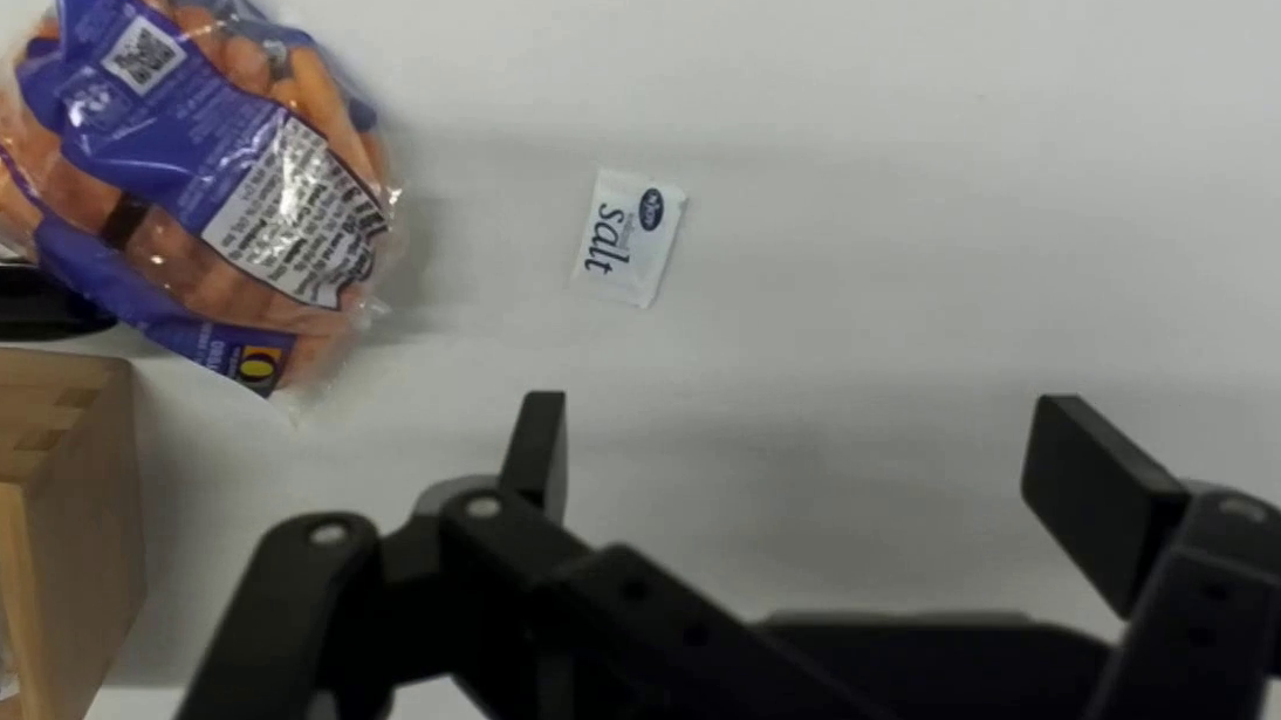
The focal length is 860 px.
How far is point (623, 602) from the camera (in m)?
0.089
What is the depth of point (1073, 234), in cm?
26.9
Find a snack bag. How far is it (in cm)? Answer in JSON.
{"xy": [161, 152], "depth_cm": 18.7}
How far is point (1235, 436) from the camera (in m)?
0.316
